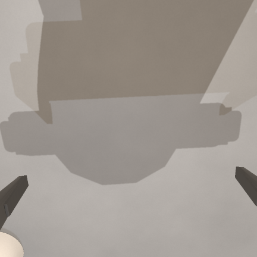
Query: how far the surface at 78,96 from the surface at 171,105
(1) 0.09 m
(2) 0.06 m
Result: 2
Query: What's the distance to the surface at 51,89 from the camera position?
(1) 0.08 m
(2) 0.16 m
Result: 2
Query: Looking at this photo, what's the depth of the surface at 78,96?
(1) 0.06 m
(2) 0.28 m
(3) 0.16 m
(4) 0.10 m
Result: 3
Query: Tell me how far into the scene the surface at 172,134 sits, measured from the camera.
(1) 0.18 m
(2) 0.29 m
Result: 1
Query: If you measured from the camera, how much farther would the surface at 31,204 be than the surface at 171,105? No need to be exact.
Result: 0.03 m.
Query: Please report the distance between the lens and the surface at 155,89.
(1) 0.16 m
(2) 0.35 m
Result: 1
